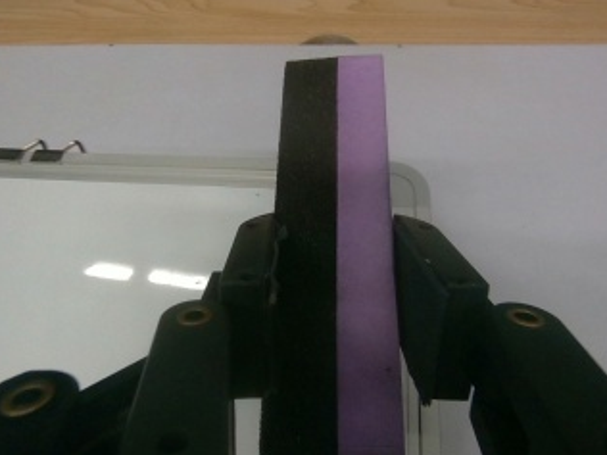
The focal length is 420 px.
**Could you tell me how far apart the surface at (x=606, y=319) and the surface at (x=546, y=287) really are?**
2.4 cm

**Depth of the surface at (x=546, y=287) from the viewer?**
17.7 cm

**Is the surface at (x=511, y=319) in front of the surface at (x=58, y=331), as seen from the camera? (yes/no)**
yes

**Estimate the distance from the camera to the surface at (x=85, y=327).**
17.8 cm

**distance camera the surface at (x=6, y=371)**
17.0 cm

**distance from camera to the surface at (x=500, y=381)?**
6.4 cm

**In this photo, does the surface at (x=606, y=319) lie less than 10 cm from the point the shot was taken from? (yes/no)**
no

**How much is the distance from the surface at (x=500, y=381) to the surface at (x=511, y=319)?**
1.0 cm

